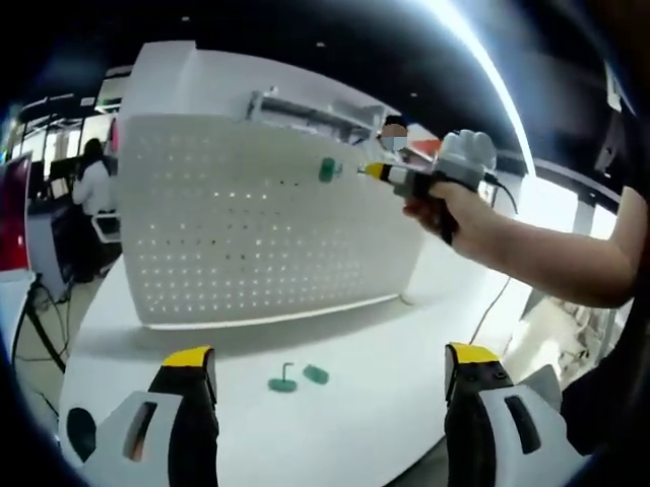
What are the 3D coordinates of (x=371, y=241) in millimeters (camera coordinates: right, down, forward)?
(98, -14, 487)

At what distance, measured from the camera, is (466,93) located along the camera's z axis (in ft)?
6.596

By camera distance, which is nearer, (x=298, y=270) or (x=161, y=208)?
(x=161, y=208)

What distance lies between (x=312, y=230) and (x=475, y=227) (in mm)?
276

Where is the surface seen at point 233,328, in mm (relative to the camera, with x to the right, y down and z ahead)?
(-189, 159, 380)

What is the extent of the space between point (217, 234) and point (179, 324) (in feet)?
0.658

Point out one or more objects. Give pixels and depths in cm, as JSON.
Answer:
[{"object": "pegboard", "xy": [264, 218], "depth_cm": 34.0}]

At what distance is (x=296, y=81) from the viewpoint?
2261 mm

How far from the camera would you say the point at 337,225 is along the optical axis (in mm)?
421

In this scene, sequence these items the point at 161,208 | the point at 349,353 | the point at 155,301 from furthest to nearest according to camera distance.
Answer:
1. the point at 349,353
2. the point at 155,301
3. the point at 161,208

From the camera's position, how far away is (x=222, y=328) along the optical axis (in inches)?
14.59

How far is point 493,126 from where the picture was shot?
98.95 inches

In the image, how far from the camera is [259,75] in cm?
201.5

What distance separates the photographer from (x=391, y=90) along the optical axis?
2530 mm

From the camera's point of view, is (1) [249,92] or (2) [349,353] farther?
(1) [249,92]

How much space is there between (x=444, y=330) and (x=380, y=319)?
0.192m

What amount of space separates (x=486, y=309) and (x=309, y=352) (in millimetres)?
703

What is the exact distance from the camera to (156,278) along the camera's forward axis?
10.84 inches
